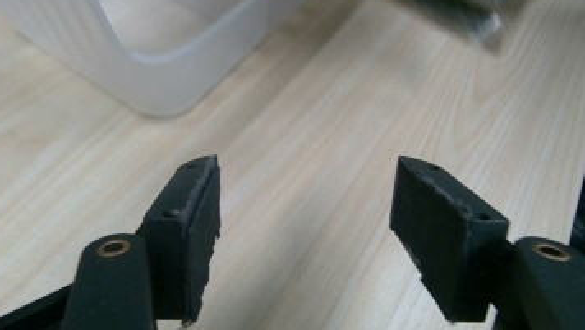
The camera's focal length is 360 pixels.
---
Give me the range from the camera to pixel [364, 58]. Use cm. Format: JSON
{"estimate_cm": 23.1}
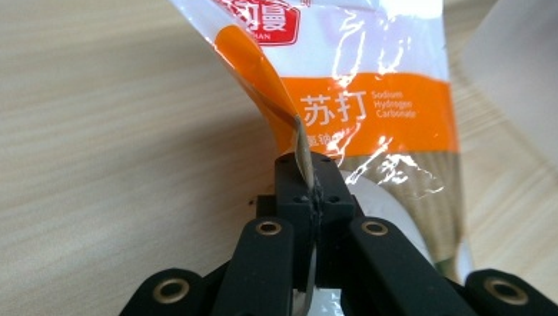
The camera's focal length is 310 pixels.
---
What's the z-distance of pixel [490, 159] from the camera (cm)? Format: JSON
{"estimate_cm": 19.9}
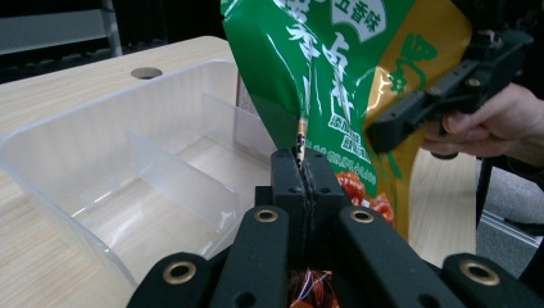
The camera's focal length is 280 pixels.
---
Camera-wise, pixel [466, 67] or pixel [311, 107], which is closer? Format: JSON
{"estimate": "pixel [311, 107]"}
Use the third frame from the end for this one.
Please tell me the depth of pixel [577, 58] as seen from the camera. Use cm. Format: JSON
{"estimate_cm": 26.3}
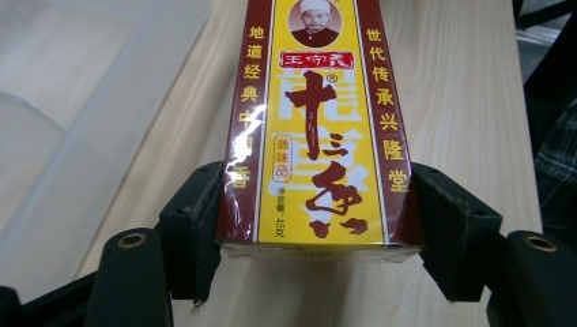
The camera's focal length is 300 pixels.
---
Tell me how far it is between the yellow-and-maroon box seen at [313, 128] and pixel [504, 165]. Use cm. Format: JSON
{"estimate_cm": 12.9}
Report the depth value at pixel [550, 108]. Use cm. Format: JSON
{"estimate_cm": 25.8}
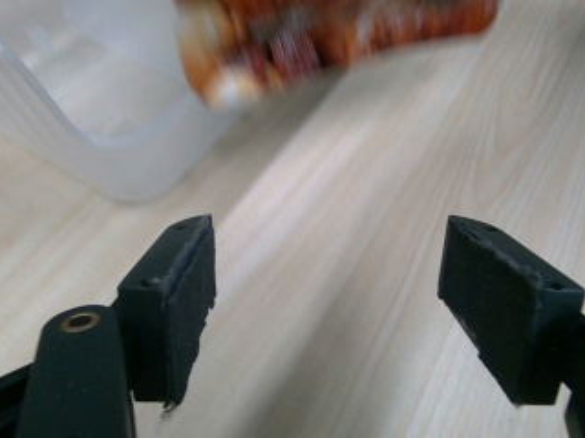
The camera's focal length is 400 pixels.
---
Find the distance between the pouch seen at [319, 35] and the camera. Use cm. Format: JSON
{"estimate_cm": 13.0}
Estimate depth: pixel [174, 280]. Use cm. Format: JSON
{"estimate_cm": 7.2}
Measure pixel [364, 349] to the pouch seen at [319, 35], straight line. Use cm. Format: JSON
{"estimate_cm": 11.7}
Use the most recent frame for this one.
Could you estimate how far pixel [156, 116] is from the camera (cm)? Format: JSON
{"estimate_cm": 21.6}
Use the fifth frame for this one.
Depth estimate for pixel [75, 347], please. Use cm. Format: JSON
{"estimate_cm": 5.9}
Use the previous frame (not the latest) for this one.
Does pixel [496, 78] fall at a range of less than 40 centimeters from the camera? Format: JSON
{"estimate": true}
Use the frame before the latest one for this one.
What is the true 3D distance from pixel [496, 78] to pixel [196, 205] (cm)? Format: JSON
{"estimate_cm": 19.9}
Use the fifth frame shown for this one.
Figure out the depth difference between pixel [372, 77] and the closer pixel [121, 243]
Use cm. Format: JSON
{"estimate_cm": 6.7}
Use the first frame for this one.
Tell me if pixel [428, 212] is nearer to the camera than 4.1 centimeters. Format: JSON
{"estimate": false}
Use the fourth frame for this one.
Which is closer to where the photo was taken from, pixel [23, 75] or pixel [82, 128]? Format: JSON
{"estimate": "pixel [82, 128]"}
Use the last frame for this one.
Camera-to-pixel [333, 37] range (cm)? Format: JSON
{"estimate_cm": 13.1}
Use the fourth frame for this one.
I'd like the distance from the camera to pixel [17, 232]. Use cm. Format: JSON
{"estimate_cm": 8.2}
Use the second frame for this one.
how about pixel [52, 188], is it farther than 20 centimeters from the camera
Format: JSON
{"estimate": false}
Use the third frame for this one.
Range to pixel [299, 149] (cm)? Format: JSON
{"estimate_cm": 10.2}
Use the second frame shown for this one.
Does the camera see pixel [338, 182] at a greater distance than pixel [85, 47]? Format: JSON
{"estimate": false}
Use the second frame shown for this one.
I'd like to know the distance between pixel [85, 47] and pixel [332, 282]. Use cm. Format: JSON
{"estimate_cm": 18.5}
